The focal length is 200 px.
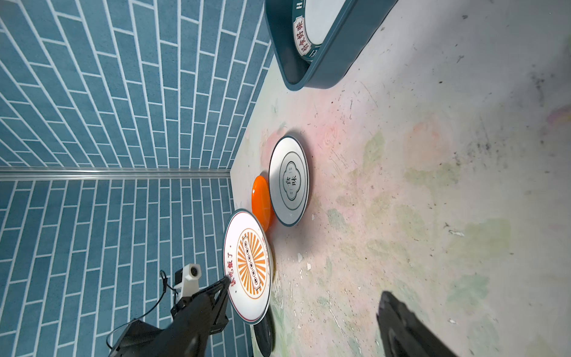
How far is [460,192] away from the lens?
182 mm

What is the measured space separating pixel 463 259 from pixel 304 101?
334mm

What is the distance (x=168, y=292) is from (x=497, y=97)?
3.091 feet

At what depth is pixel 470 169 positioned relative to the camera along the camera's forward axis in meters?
0.176

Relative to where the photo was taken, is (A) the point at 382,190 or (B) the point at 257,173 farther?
(B) the point at 257,173

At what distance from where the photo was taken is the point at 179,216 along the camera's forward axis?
2.842 feet

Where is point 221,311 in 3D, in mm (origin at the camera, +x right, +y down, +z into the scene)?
(-119, 234, 379)

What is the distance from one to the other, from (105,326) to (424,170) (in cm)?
93.9

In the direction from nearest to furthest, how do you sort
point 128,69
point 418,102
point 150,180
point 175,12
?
point 418,102, point 175,12, point 128,69, point 150,180

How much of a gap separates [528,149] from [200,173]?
99.7cm

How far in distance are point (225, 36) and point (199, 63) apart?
9.6 centimetres

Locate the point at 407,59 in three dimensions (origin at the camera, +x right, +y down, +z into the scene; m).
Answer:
(0.134, -0.122, 0.226)

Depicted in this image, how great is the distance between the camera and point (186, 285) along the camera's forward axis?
1.337 ft

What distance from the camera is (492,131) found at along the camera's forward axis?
6.43 inches

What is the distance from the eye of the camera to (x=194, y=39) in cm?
49.1

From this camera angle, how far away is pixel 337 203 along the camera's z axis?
1.069 feet

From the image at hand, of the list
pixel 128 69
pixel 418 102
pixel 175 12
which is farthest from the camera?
pixel 128 69

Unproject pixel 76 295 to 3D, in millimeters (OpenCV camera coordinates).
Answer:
(-656, 342, 644)

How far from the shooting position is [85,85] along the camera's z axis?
0.524m

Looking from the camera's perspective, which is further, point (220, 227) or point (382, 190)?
point (220, 227)

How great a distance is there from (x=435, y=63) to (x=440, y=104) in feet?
0.129

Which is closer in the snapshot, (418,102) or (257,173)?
(418,102)

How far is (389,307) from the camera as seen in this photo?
0.077m
